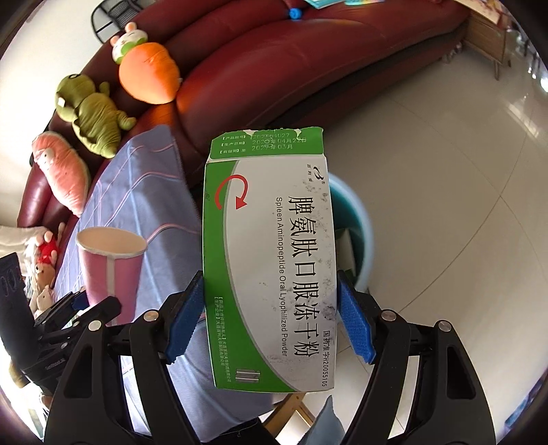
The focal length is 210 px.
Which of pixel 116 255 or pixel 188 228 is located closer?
pixel 116 255

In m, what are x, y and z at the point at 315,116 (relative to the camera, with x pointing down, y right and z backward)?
(-0.335, 0.144, -0.610)

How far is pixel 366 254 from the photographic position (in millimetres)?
215

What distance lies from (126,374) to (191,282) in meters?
0.33

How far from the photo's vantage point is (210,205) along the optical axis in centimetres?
11.6

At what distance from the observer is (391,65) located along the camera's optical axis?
0.53 meters

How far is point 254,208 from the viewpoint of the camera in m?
0.11

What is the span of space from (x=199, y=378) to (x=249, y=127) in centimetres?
54.2

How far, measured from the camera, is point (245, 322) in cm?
10.1

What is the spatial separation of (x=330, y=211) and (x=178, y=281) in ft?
0.68

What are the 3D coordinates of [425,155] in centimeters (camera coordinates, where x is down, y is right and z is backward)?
(-24.5, 58.3, -61.2)

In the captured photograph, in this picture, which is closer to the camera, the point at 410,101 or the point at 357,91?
the point at 357,91

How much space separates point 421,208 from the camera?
0.57 m

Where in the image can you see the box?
(345, 253)

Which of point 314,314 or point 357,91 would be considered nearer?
point 314,314

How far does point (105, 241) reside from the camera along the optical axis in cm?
15.3

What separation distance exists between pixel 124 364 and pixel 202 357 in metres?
0.20

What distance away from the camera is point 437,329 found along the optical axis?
0.06m
